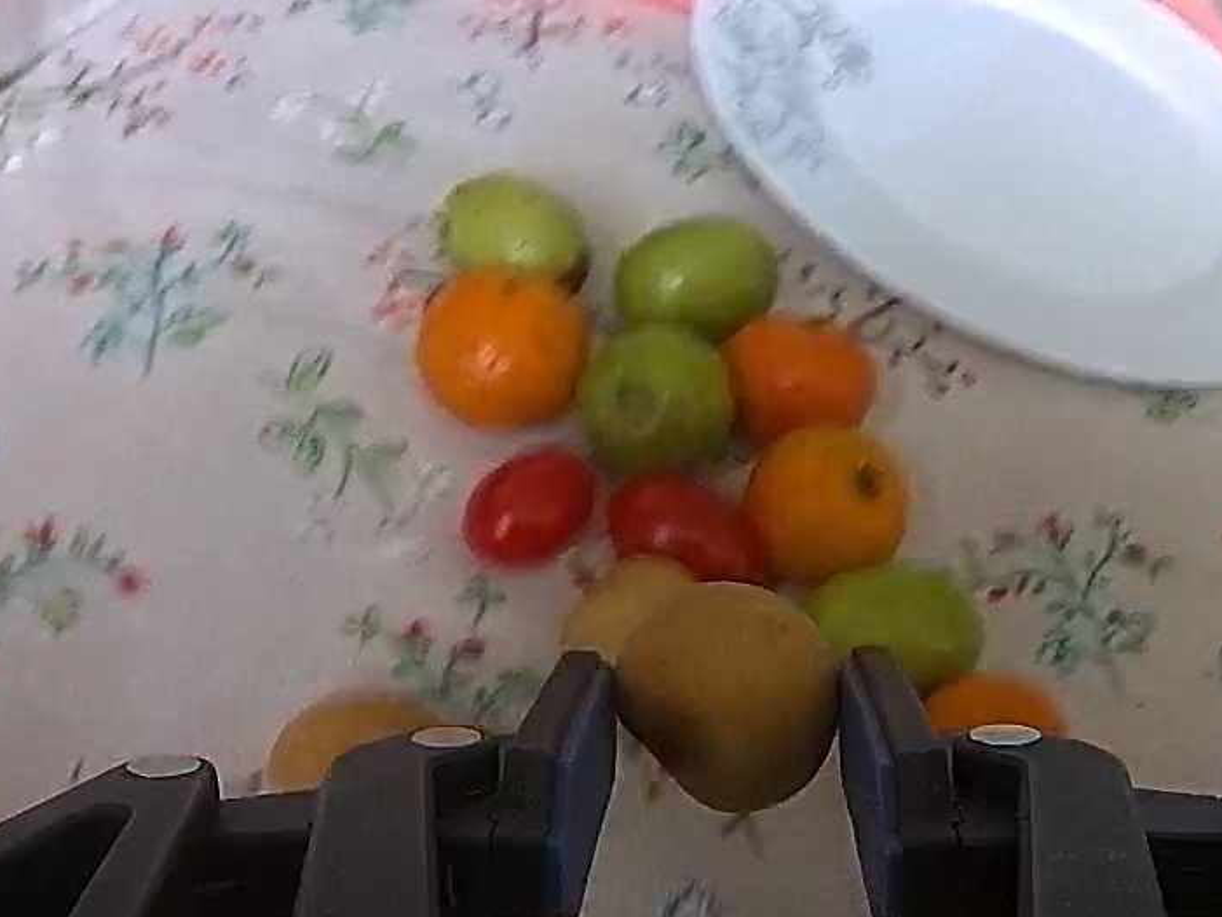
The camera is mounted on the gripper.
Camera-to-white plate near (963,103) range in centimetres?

37.9 cm

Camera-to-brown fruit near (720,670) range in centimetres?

14.2 cm

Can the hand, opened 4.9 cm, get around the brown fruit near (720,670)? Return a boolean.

True

